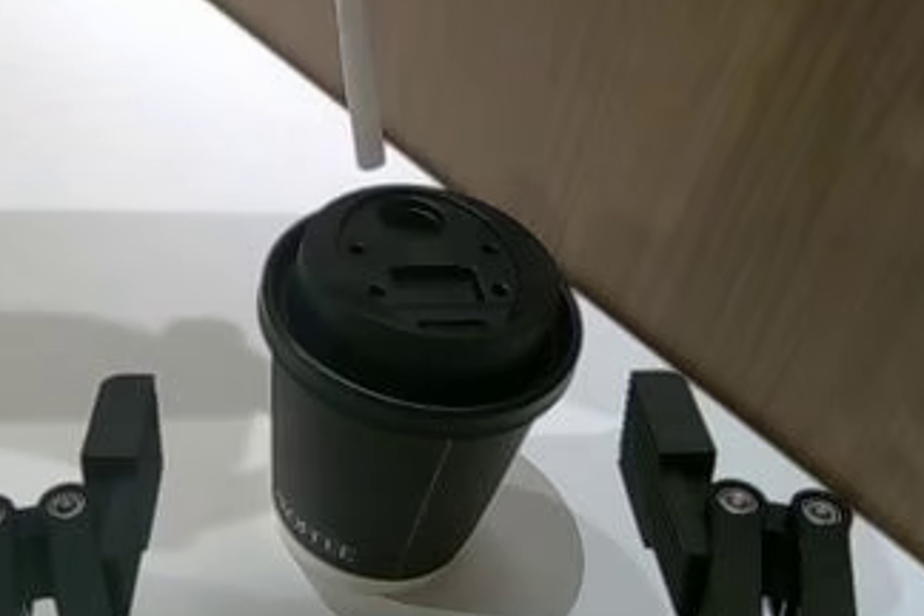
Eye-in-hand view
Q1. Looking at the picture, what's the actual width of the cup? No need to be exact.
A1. 8 cm

